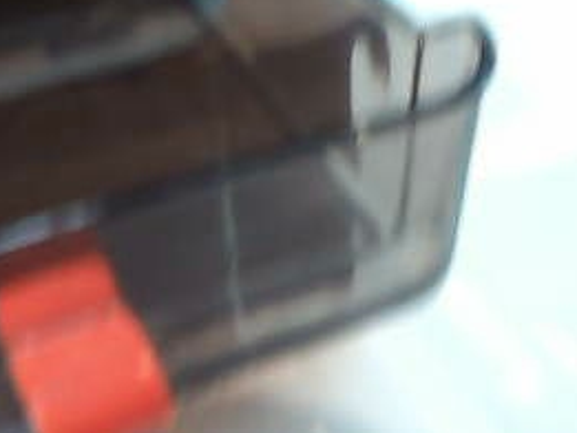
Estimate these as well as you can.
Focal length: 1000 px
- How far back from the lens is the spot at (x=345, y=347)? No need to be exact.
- 27 cm
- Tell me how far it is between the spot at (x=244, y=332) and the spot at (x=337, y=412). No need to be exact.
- 10 cm
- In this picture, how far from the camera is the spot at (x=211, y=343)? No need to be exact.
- 16 cm
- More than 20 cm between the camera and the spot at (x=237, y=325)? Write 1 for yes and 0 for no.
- 0
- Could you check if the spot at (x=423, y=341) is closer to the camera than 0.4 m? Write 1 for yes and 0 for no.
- 1
